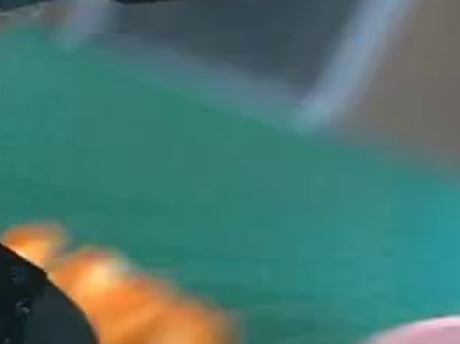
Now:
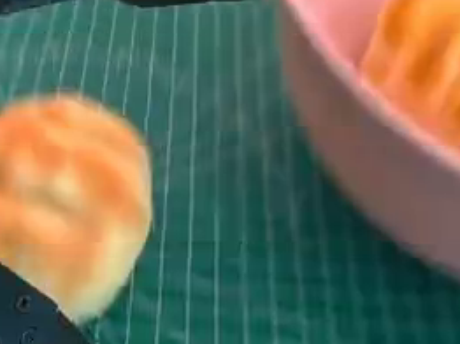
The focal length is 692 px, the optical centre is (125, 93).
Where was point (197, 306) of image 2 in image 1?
out of view
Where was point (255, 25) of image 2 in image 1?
out of view
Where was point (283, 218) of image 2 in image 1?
out of view
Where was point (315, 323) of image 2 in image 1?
out of view
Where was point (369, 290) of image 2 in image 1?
out of view
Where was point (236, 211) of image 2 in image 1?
out of view
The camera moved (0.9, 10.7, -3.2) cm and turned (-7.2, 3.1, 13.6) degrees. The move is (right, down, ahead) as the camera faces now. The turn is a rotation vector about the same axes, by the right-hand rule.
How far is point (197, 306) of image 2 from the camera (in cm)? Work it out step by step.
Match in image 1: out of view, so can't triangulate
Depth by eye ≈ 23.1 cm
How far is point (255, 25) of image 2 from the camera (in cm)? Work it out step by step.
Match in image 1: out of view, so can't triangulate
Depth by eye ≈ 32.5 cm
